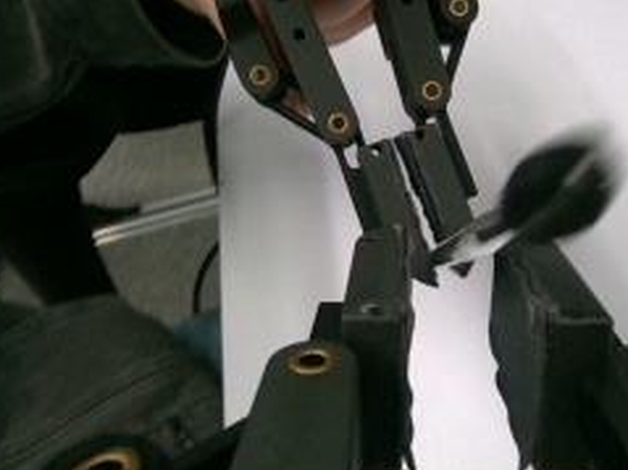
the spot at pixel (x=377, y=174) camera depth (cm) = 15
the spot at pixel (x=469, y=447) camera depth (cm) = 22
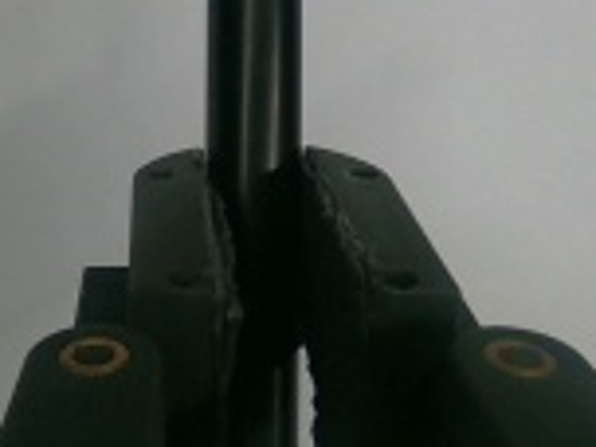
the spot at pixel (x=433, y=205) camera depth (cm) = 18
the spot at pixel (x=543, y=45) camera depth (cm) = 19
